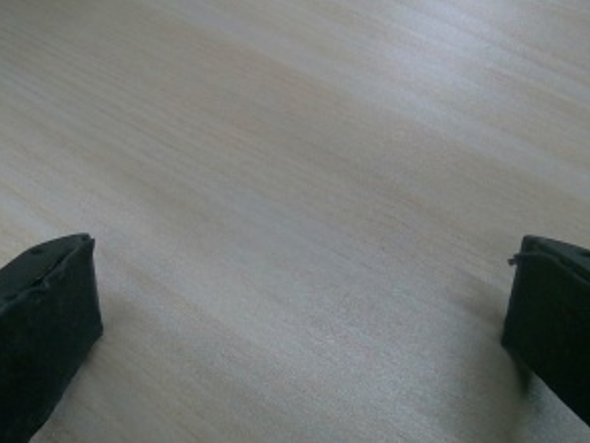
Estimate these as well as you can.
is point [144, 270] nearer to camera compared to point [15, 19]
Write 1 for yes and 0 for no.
1
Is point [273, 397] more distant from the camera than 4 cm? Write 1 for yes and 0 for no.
1
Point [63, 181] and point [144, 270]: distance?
about 3.5 cm
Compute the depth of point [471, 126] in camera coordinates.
about 13.1 cm
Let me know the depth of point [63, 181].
about 11.3 cm
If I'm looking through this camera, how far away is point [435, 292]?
about 10.7 cm
